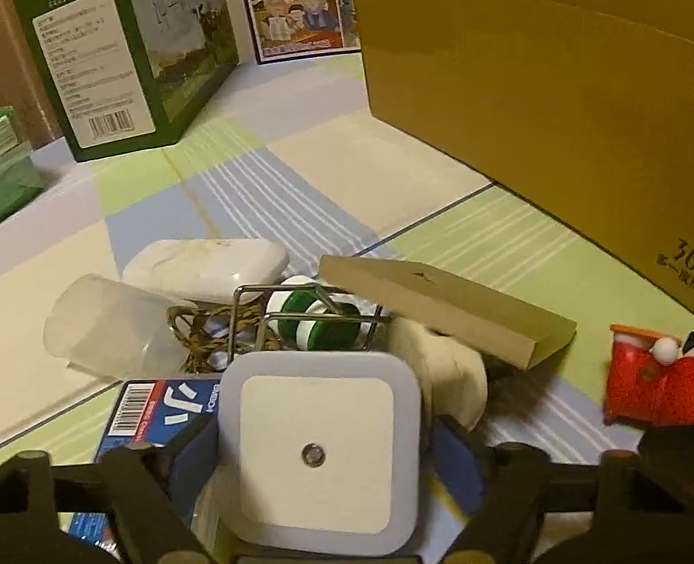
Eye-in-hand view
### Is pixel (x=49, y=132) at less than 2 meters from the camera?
Yes.

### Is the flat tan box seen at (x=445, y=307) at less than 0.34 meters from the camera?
Yes.

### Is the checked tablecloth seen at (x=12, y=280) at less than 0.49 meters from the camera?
Yes.

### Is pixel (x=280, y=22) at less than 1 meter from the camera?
Yes.

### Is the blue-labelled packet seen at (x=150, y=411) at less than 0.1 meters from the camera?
No.

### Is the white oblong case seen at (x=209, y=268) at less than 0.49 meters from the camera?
Yes.

